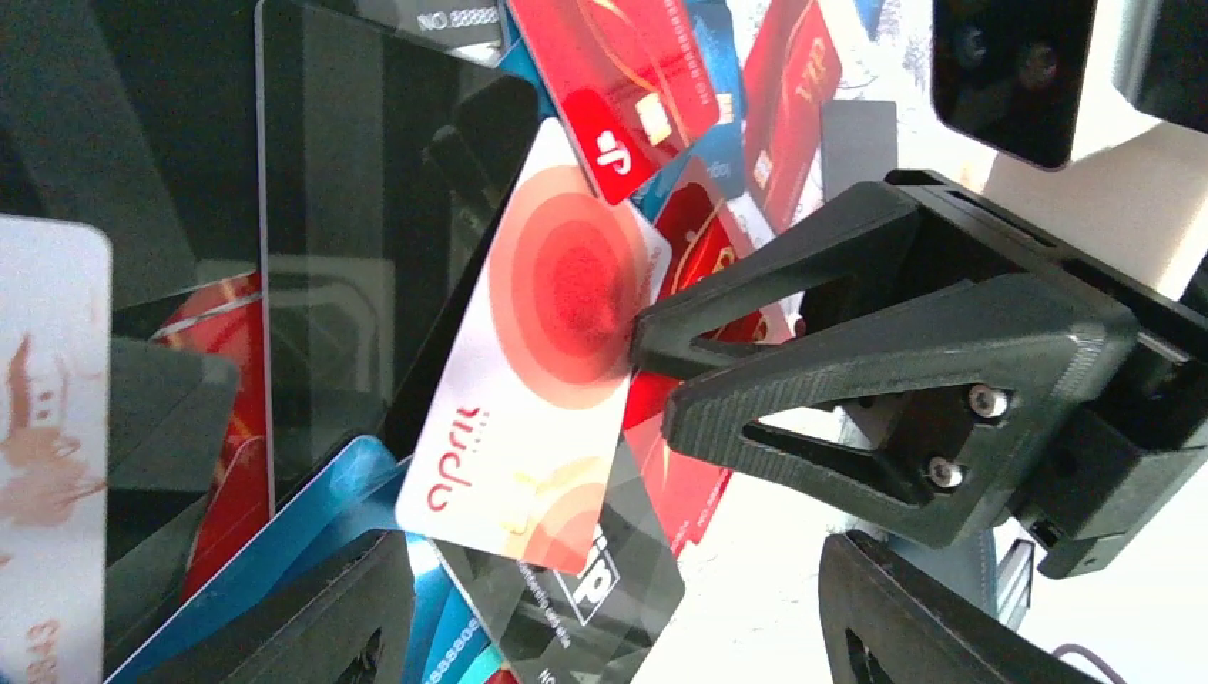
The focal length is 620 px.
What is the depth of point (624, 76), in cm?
14.5
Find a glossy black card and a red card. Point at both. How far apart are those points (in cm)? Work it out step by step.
Glossy black card: at (396, 124), depth ≈ 10.5 cm
Red card: at (614, 49), depth ≈ 14.3 cm
Gap in the image plane ≈ 4.9 cm
Depth gap = 14.3 - 10.5 = 3.8 cm
Distance = √(gap in the image plane² + depth gap²) = √(4.9² + 3.8²) = 6.2 cm
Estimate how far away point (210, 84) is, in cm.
8.5
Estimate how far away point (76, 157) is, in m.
0.07
